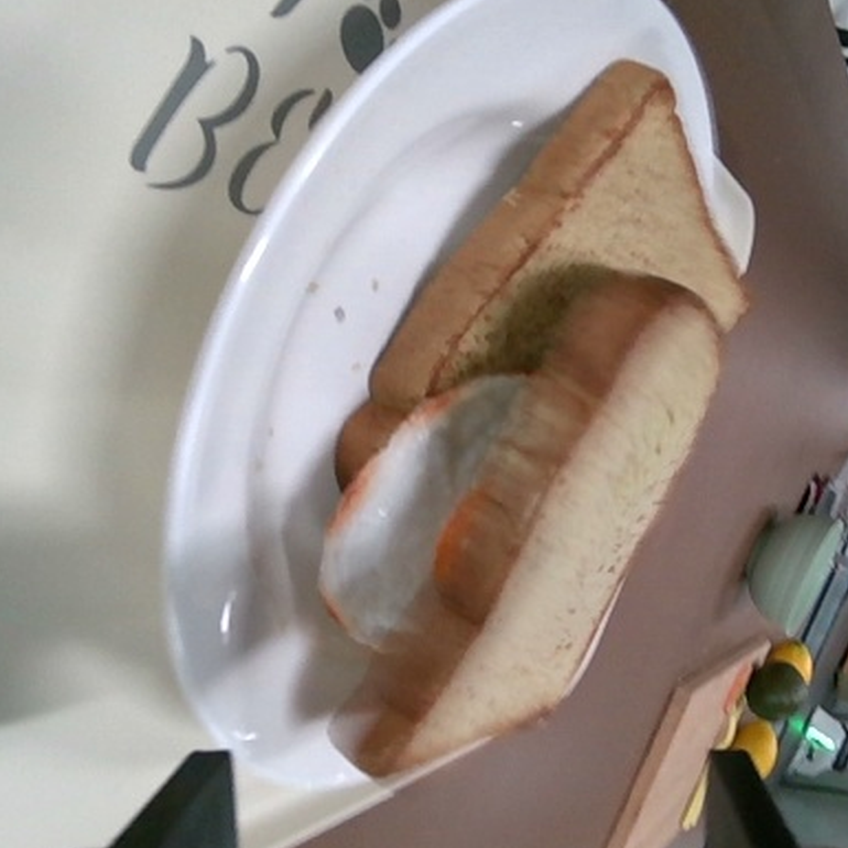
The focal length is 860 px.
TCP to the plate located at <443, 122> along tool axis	1.4 in
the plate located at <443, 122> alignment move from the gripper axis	0.3 in left; 5.2 in up
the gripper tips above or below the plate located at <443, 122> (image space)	below
